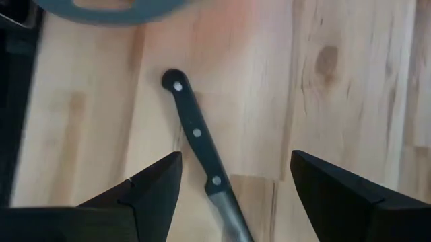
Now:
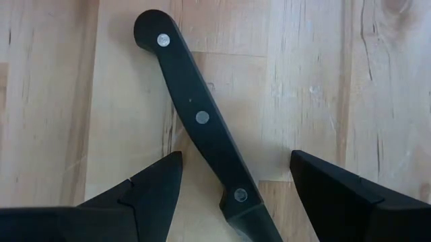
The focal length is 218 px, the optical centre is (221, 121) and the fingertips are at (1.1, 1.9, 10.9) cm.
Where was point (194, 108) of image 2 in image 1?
[193, 127]
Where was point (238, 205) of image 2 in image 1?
[215, 187]
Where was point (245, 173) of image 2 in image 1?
[220, 168]
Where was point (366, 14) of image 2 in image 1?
[305, 75]
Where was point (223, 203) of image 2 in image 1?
[206, 185]
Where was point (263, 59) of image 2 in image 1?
[238, 99]
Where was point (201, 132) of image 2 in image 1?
[196, 141]
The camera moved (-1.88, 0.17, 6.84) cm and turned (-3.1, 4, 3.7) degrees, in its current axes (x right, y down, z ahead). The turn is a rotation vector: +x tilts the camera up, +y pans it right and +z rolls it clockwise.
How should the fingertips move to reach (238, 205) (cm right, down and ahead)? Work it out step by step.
Match in image 1: (215, 187)
Lens distortion: small
Corrected for the turn = (215, 187) rotated by (3.1, -4, -3.7) degrees = (204, 175)
Shift in x = 204 - 238 = -34 px
Pixels from centre = 204 - 221 = -17 px
Depth = (focal length * move right - pixels from centre * move ahead) / shift = (218 * (-1.88) - (-17) * 6.84) / (-34) = (-409.84 - (-116.28)) / (-34) = -293.56 / (-34) = 8.6 cm
Right of the camera = (x - centre x) * depth / focal length = (238 - 221) * 8.6 / 218 = 0.7 cm
Down from the camera = (y - centre y) * depth / focal length = (205 - 121) * 8.6 / 218 = 3.3 cm
From the fingertips = (right, down, depth) - fingertips = (0.7, 3.3, 8.6) - (1.1, 1.9, 10.9) = (-0.4, 1.4, -2.3) cm
Between the fingers? maybe
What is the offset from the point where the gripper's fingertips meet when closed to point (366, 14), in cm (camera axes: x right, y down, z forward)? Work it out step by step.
Match in image 1: (305, 75)
Lens distortion: small
Corrected for the turn = (305, 75) rotated by (3.1, -4, -3.7) degrees = (286, 59)
Shift in x = 286 - 366 = -80 px
Pixels from centre = 286 - 221 = 65 px
Depth = (focal length * move right - pixels from centre * move ahead) / shift = (218 * (-1.88) - 65 * 6.84) / (-80) = (-409.84 - 444.6) / (-80) = -854.44 / (-80) = 10.7 cm
Right of the camera = (x - centre x) * depth / focal length = (366 - 221) * 10.7 / 218 = 7.1 cm
Down from the camera = (y - centre y) * depth / focal length = (14 - 121) * 10.7 / 218 = -5.3 cm
From the fingertips = (right, down, depth) - fingertips = (7.1, -5.3, 10.7) - (1.1, 1.9, 10.9) = (6.0, -7.2, -0.2) cm
Between the fingers? no
